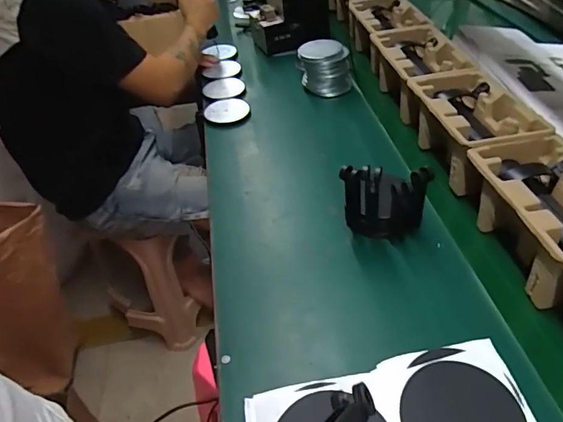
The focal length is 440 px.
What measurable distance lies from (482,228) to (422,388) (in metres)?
0.343

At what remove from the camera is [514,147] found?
0.629m

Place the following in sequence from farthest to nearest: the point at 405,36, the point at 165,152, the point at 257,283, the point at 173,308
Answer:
the point at 173,308 → the point at 165,152 → the point at 405,36 → the point at 257,283

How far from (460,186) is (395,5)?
0.593 meters

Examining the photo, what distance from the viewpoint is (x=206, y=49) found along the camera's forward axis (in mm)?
1164

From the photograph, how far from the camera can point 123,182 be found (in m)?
0.992

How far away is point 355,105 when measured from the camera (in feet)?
3.115

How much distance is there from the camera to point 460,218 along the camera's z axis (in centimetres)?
68.8

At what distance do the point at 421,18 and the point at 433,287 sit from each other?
699mm

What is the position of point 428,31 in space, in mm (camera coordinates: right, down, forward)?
(315, -383, 930)

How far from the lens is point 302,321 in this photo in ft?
1.867

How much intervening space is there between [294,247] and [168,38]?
817 mm

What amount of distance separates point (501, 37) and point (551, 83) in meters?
0.184

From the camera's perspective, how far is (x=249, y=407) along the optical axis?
0.377m

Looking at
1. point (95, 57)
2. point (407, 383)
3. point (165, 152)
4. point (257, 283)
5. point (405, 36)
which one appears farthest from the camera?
point (165, 152)

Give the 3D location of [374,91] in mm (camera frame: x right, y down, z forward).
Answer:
(210, -272, 996)

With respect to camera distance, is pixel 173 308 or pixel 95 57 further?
pixel 173 308

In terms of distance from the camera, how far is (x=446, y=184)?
2.380ft

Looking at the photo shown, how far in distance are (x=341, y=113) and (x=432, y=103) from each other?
0.856 ft

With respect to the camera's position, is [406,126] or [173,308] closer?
[406,126]

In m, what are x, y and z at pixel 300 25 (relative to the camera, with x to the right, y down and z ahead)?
(0.048, -0.471, 1.115)

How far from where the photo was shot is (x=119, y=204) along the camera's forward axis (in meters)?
1.001
